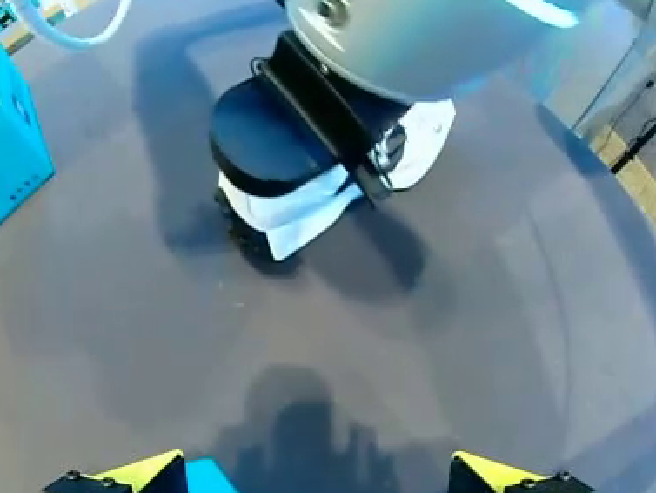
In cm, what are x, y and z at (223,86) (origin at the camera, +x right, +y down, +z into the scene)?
(-13.7, -22.4, 45.6)

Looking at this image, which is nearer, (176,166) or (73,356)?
(73,356)

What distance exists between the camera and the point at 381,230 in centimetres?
35.8

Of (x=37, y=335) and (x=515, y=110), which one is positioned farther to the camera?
(x=515, y=110)

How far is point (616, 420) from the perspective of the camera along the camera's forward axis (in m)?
0.276

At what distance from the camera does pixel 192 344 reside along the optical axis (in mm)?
298

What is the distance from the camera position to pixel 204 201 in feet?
1.202

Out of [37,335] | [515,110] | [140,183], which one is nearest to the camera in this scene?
[37,335]

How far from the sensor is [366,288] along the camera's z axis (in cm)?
32.9

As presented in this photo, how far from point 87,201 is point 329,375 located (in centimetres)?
33.8

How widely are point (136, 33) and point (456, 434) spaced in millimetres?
796

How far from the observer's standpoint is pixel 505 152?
16.75 inches

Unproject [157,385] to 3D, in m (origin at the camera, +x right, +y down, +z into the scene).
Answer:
(-0.150, 0.116, 0.279)

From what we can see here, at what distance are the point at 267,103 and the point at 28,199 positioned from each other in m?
0.403

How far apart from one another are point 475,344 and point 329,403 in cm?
14.4

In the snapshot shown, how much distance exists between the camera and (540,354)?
0.308 meters

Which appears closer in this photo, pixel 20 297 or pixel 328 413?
pixel 328 413

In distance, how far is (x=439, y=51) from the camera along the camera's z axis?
0.360 feet

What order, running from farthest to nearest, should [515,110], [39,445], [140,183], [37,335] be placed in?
[515,110] → [140,183] → [37,335] → [39,445]

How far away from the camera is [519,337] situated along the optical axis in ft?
1.033

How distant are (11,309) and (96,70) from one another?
1.403 feet

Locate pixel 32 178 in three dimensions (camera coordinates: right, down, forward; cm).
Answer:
(-37.8, -11.1, 36.1)

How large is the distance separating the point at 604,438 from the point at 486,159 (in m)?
0.348
